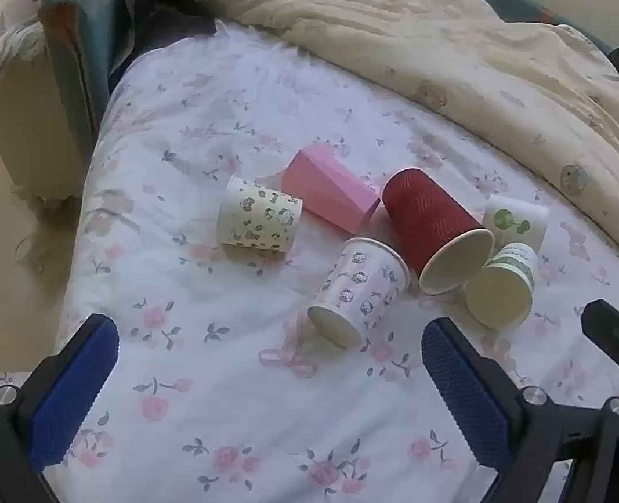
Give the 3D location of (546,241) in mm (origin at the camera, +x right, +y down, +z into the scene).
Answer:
(324, -6, 410)

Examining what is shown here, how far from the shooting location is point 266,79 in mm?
567

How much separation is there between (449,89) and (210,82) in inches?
16.11

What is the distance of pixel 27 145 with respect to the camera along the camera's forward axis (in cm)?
65.8

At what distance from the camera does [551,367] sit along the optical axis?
11.67 inches

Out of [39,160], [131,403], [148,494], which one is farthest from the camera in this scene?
[39,160]

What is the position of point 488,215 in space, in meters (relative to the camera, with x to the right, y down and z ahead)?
(0.215, -0.038, 0.388)

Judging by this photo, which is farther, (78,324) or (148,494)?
(78,324)

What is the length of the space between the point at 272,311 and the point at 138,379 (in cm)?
12.9

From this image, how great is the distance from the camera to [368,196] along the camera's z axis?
1.171 feet

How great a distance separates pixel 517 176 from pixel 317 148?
0.33m

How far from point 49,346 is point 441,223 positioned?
2.898ft

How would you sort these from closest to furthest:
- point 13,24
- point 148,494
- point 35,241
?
point 148,494
point 13,24
point 35,241

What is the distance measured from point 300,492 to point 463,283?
26.0 cm

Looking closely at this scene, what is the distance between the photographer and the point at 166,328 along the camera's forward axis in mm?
276

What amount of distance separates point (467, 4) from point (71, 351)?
1.35 metres

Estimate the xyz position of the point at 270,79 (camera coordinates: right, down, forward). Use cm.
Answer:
(-6.4, -29.9, 56.9)

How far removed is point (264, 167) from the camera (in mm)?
429

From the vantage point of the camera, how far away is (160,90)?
0.48 meters

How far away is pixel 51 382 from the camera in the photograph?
67mm

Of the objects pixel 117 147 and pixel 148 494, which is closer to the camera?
pixel 148 494

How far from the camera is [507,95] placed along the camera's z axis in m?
0.52

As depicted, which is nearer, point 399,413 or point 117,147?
point 399,413
